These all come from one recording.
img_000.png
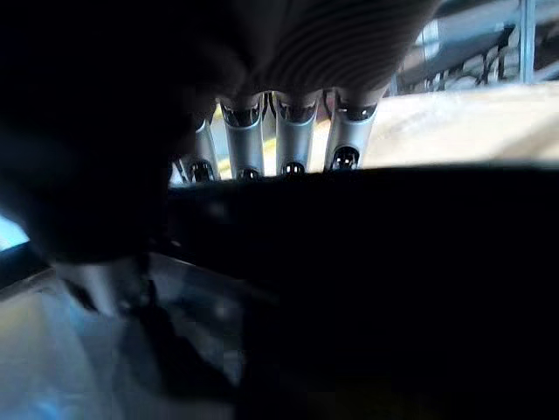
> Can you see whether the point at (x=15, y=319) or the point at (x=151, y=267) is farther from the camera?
point at (x=15, y=319)
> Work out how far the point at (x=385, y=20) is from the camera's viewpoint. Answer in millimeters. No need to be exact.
53
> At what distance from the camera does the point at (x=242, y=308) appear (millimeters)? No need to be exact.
90
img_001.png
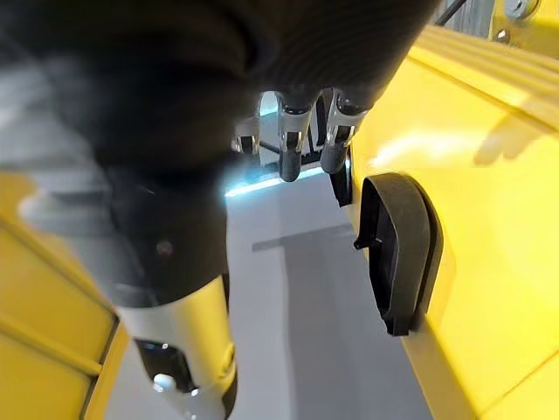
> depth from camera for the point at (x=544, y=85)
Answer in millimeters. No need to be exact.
176
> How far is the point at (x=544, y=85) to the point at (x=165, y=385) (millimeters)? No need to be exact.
281
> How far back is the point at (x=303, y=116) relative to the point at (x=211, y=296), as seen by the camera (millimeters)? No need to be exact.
85
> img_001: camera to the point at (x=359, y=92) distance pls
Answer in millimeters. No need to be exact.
87
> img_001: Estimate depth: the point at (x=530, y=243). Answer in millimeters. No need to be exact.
196
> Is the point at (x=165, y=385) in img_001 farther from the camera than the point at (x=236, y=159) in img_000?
no
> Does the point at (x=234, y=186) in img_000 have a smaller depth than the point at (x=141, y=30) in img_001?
no
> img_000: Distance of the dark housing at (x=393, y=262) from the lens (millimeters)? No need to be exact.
85
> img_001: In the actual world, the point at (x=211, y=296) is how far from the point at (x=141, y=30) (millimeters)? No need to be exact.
58
